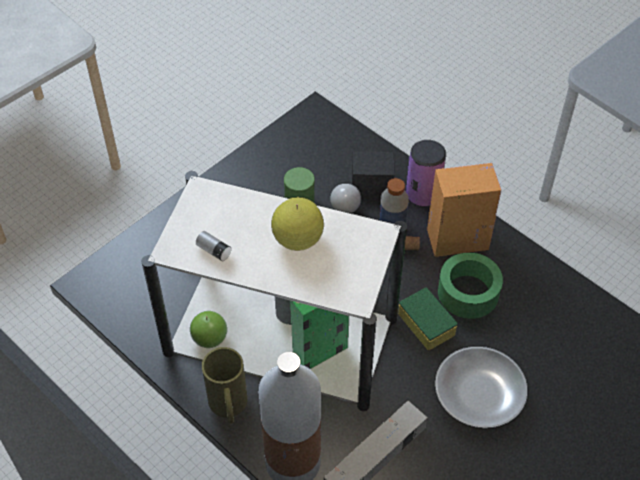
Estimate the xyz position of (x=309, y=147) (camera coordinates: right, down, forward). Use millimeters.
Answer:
(-21, -184, 2049)

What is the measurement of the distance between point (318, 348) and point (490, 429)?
0.309m

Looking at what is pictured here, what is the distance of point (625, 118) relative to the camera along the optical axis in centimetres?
241.2

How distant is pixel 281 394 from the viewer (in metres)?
1.416

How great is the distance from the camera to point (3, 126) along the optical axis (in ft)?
9.879

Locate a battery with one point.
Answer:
(213,246)

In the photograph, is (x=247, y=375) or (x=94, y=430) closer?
(x=94, y=430)

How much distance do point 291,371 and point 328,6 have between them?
2158mm

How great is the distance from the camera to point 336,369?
1.735 metres

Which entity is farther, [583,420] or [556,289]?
[556,289]

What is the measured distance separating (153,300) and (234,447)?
271mm

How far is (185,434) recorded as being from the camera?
2.415 m

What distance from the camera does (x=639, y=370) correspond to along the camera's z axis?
1.743 meters

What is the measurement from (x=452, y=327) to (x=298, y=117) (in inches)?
23.30

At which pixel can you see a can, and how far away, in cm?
(424, 170), 187.3 cm

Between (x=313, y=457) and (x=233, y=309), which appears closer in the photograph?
(x=313, y=457)

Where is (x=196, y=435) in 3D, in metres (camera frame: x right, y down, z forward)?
(-0.289, 0.457, 2.414)

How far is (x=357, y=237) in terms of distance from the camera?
1.579m

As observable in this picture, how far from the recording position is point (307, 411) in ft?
4.706
